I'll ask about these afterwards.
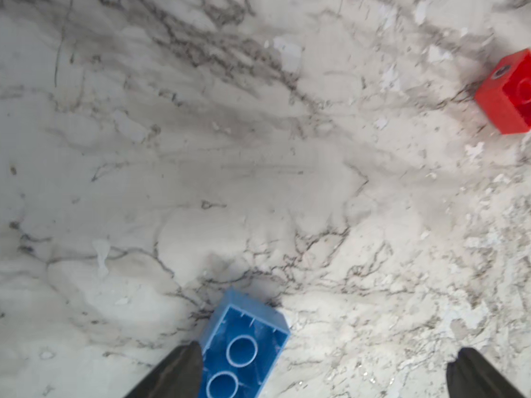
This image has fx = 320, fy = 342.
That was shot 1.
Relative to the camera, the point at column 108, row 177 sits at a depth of 15.4 centimeters.
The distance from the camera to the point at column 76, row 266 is 15.6 centimeters.
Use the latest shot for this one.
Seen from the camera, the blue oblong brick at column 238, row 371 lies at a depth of 15.4 centimeters.
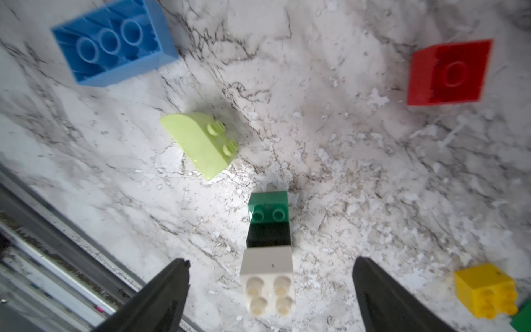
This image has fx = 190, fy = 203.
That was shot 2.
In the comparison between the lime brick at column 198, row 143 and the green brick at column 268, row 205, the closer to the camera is the lime brick.
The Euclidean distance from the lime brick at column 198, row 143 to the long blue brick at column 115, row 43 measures 8.1 centimeters.
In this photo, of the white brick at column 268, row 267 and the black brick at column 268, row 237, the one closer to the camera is the white brick.
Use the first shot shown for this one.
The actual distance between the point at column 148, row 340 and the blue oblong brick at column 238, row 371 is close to 4.4 centimeters.
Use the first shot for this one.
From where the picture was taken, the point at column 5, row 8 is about 14.2 centimeters away.
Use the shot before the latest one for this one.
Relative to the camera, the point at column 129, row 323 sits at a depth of 16.2 centimeters.
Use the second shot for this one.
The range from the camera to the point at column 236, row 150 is 14.1 centimeters.
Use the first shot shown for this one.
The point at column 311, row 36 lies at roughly 15.7 centimeters from the camera.
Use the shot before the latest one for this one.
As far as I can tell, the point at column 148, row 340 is 16.4 centimeters from the camera.
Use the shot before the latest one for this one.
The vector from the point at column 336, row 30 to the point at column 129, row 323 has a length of 16.7 centimeters.
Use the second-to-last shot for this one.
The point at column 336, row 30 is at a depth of 15.8 centimeters.
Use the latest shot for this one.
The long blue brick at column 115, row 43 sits 12.0 centimeters from the camera.
